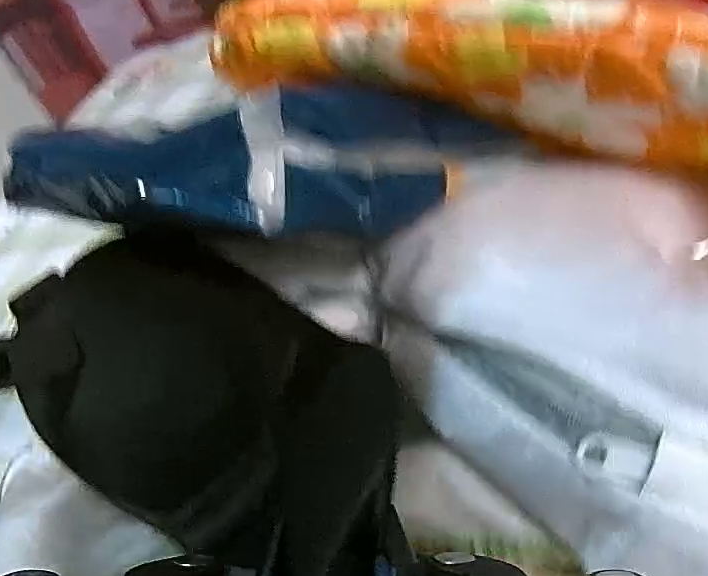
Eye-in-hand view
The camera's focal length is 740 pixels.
- What's the camera's distance to the spot at (x=102, y=68)? [centimetres]
= 103.9
- Where along the depth axis is the spot at (x=103, y=166), counting from the camera? [centimetres]
= 20.4
- I need the actual distance from the spot at (x=434, y=197) to the spot at (x=344, y=27), not the on-screen one. [centimetres]
= 5.7
- What's the range from the camera to the spot at (x=192, y=171)? [centimetres]
= 18.8
